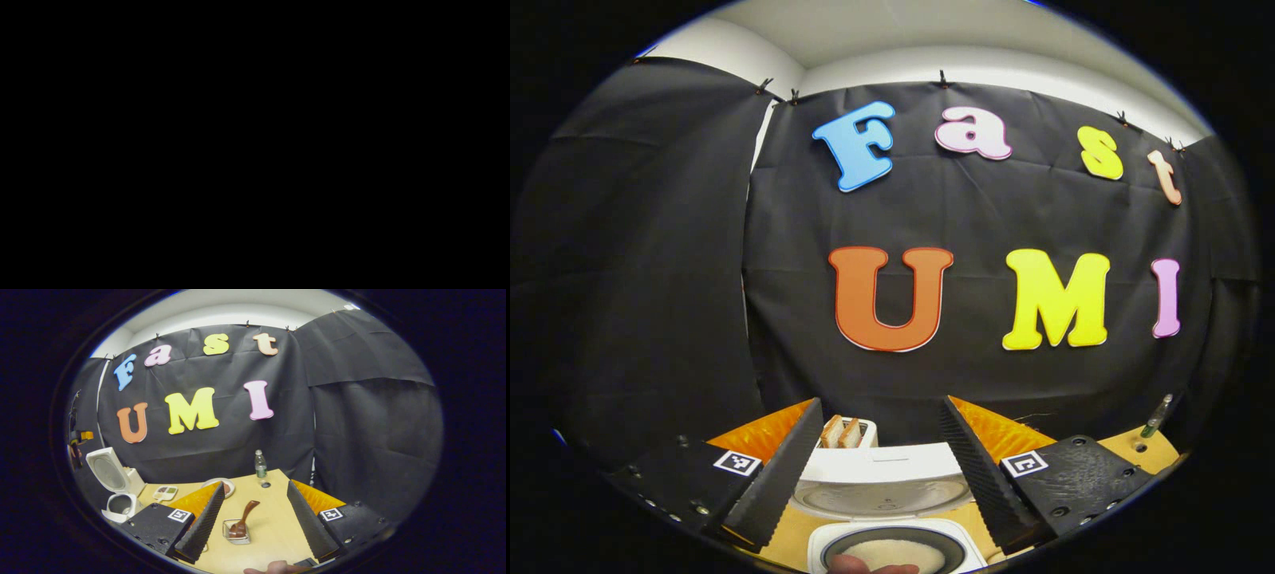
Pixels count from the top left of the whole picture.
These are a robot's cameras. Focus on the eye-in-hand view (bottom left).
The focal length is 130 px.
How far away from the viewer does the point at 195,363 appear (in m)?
0.74

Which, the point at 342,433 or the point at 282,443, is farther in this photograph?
the point at 282,443

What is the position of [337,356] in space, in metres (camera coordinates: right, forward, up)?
(0.575, 0.557, 0.606)

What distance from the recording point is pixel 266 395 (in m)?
0.88

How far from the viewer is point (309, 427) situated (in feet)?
3.12

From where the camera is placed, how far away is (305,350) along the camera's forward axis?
80.8cm

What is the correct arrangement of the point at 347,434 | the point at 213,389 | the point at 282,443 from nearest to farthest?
the point at 347,434 → the point at 213,389 → the point at 282,443

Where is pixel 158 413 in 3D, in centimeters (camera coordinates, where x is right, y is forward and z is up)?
(-66.9, 70.0, 17.0)

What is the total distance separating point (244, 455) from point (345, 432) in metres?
0.71

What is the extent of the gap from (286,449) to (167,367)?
1180 millimetres

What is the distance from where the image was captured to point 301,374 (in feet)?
2.97

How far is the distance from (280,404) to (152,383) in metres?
1.01

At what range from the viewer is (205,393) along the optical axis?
798 millimetres

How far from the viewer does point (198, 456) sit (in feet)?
2.63

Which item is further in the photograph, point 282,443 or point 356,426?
point 282,443

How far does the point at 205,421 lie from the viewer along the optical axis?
81.8 cm

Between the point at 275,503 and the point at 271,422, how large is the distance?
620 mm
